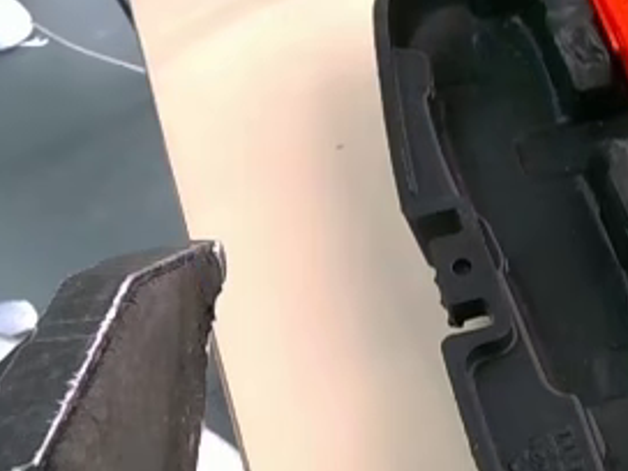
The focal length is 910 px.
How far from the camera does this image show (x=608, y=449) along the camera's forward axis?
0.192 m

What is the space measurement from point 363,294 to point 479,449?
70 millimetres

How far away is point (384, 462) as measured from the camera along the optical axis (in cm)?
21.8

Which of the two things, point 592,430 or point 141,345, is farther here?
point 592,430

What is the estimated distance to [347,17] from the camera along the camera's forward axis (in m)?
0.318

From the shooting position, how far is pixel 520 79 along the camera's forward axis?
0.276 meters

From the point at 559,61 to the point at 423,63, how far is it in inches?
1.57

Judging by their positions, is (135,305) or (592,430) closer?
(135,305)

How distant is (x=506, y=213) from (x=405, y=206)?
36mm

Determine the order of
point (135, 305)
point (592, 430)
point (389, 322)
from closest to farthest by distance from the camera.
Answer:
point (135, 305), point (592, 430), point (389, 322)

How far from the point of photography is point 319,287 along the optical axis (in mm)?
252

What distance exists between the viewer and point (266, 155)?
0.939 ft

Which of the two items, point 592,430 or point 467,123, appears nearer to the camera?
point 592,430

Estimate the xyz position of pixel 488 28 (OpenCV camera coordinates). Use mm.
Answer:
(56, -67, 290)

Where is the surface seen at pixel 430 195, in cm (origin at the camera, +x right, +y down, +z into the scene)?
(3.0, -1.0, 23.0)

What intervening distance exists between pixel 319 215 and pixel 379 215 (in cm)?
1.8

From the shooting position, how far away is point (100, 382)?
7.0 centimetres

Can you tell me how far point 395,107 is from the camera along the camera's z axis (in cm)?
24.7

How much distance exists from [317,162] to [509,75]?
0.213 ft

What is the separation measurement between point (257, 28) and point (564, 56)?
4.47 inches

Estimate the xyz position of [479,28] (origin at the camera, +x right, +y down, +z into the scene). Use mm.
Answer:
(53, -67, 290)

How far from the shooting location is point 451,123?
10.66 inches

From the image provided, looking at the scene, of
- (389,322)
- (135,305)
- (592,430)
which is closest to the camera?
(135,305)
